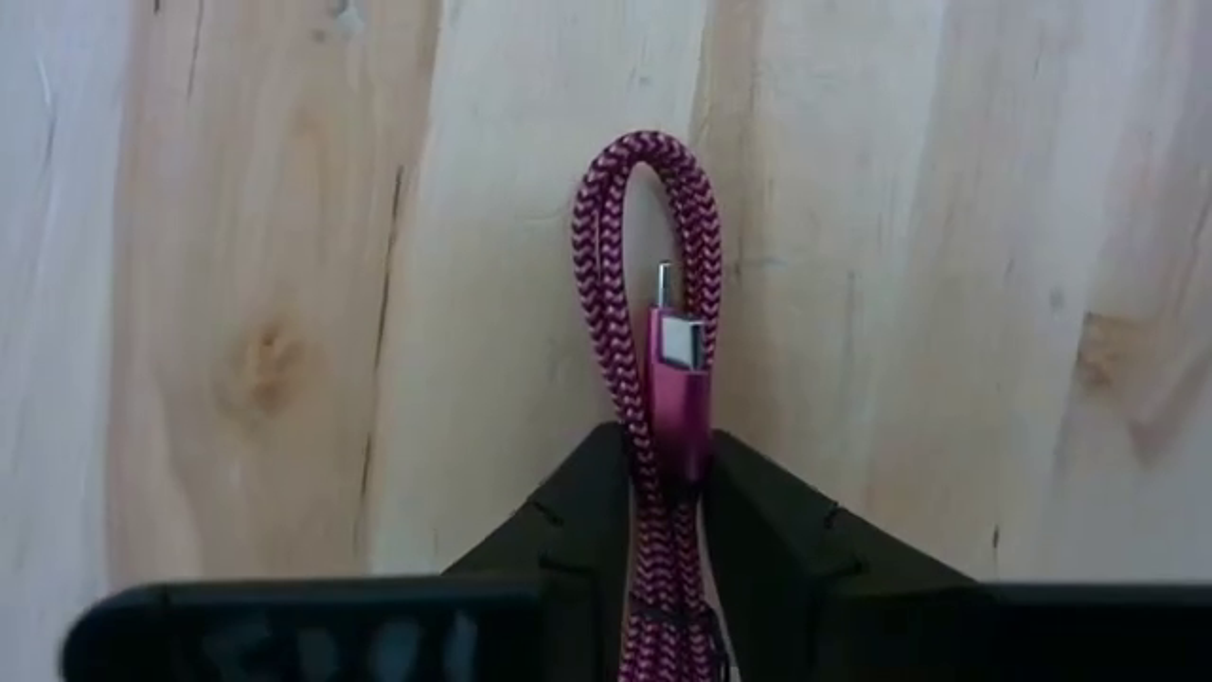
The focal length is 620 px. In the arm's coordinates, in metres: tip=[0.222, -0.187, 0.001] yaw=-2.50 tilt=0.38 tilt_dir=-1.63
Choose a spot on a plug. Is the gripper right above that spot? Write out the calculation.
Plug: at (677, 387)
Spot straight below the gripper: (668, 453)
Gap right in the picture ~ -0.005 m
Gap up in the picture ~ 0.014 m
Picture right, in the arm's axes = (cos(yaw), sin(yaw)) = (cos(-2.50), sin(-2.50)) = (-0.801, -0.598)
Picture up, in the arm's axes = (-sin(yaw), cos(yaw)) = (0.598, -0.801)
Move = gap right * picture right + gap up * picture up = -0.005 * (-0.801, -0.598) + 0.014 * (0.598, -0.801) = (0.012, -0.008) m
Target = tip + move = (0.222, -0.187) + (0.012, -0.008) = (0.234, -0.195) m
Distance to move = sqrt(0.012**2 + (-0.008)**2) = 0.014 m
Lined up (within 0.02 m)? 0.014 < 0.02, so yes
